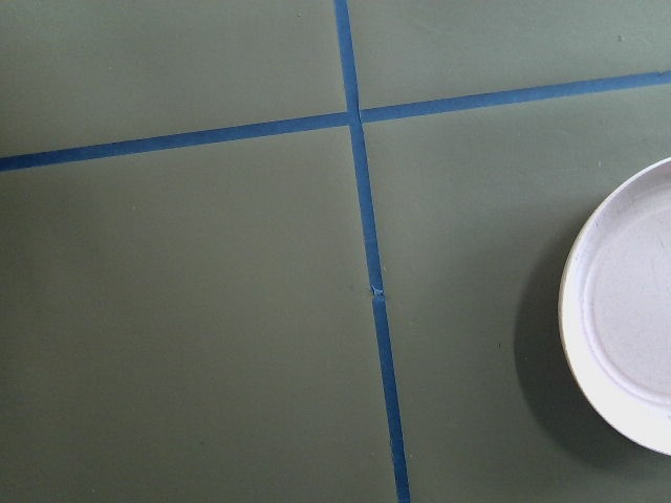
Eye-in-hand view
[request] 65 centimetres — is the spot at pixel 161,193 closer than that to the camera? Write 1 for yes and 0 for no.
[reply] 1
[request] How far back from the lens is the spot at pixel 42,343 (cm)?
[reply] Close to 37.1 centimetres.
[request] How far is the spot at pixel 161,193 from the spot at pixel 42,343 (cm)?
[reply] 14.7 centimetres
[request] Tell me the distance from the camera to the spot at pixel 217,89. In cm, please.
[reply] That's 36.2 centimetres.
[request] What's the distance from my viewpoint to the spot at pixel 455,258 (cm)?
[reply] I'd say 37.3 centimetres.
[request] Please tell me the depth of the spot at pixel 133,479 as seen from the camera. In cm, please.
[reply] Close to 37.8 centimetres.
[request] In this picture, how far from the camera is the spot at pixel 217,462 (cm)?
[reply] Roughly 37.9 centimetres.
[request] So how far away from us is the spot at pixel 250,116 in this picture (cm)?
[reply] Somewhere near 36.4 centimetres.
